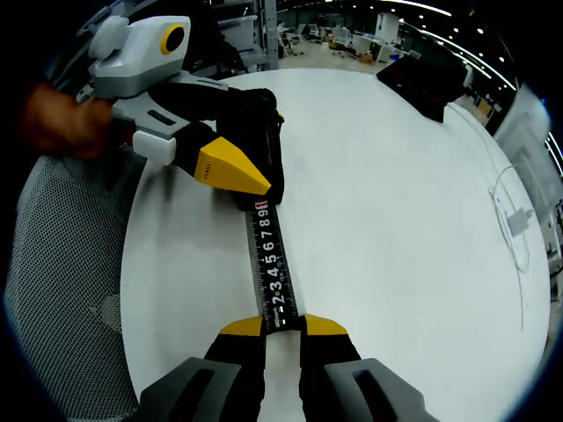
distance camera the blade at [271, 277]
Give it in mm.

116 millimeters

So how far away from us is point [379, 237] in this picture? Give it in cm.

15 centimeters

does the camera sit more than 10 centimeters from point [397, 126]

yes

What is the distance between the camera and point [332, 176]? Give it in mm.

183 millimeters

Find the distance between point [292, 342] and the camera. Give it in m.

0.12 meters

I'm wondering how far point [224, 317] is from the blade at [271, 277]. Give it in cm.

6 centimeters

